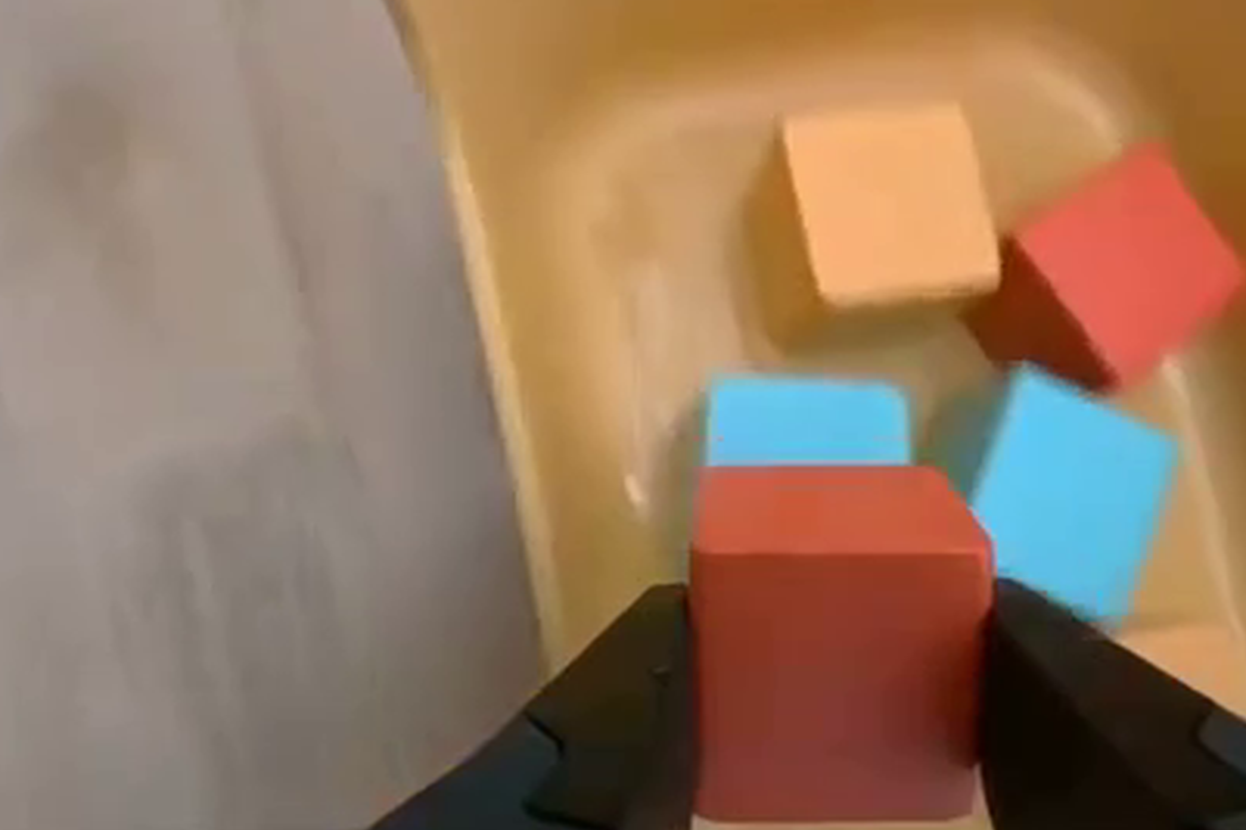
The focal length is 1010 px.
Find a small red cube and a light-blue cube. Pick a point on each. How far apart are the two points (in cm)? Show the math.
Small red cube: pixel (1120, 268), depth ≈ 15.4 cm
Light-blue cube: pixel (781, 421), depth ≈ 14.1 cm
Difference in the image plane ≈ 5.8 cm
Depth difference = 15.4 - 14.1 = 1.3 cm
Total distance = sqrt(difference in the image plane^2 + depth difference^2) = sqrt(5.8^2 + 1.3^2) = 5.9 cm
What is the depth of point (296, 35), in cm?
16.9
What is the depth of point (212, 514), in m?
0.16
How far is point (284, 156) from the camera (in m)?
0.17
